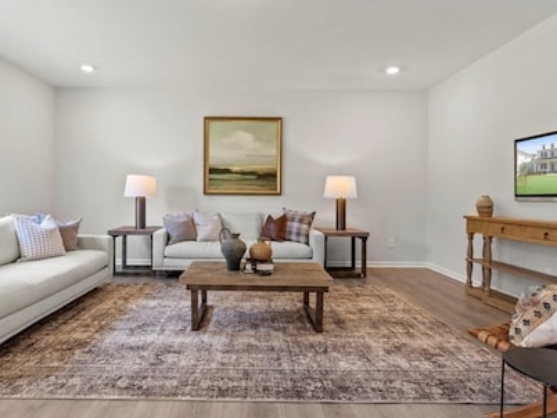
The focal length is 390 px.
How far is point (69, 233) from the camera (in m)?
4.031
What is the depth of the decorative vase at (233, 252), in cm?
318.9
